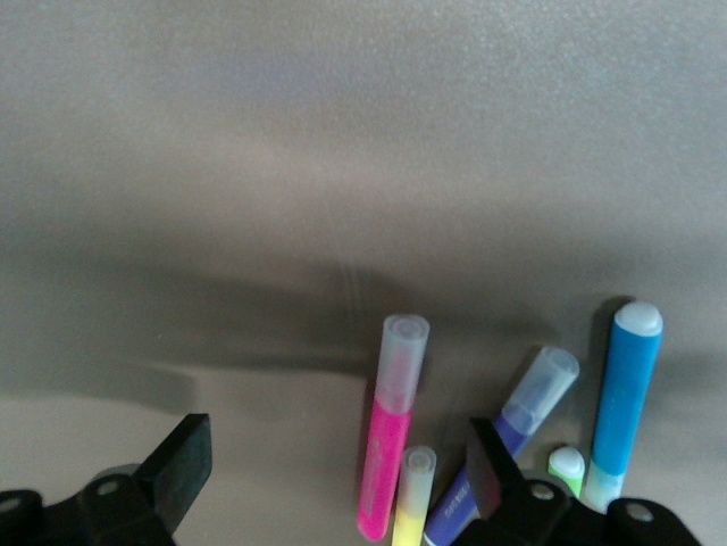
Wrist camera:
can see the pink marker: Y
yellow pen (x, y): (411, 495)
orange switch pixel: no orange switch in this image
d(the point at (325, 102), the purple pen @ (456, 506)): 18.5 cm
the point at (189, 25) z-depth: 9.6 cm
